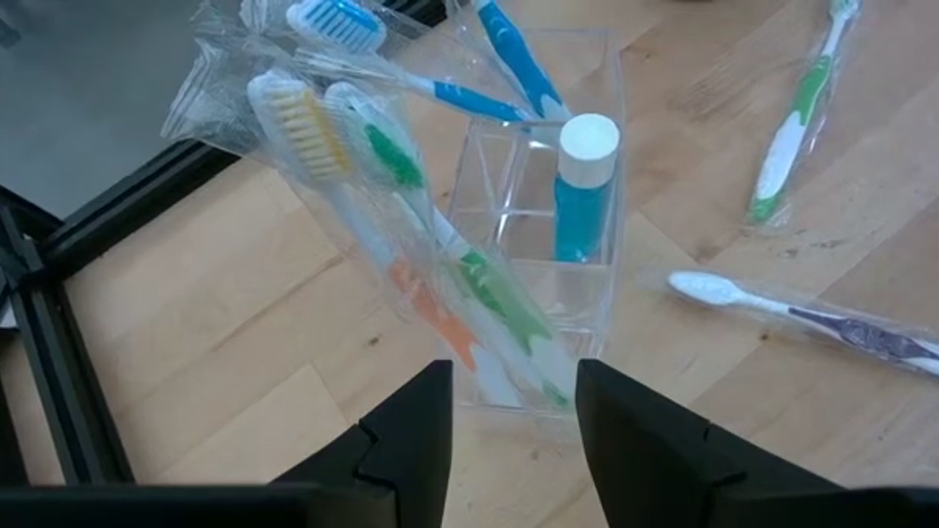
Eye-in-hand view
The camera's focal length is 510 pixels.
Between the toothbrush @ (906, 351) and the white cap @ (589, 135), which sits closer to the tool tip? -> the white cap
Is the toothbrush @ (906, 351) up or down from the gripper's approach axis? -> down
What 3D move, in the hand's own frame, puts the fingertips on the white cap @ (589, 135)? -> 3.7 cm to the right, 4.4 cm up, 10.6 cm forward
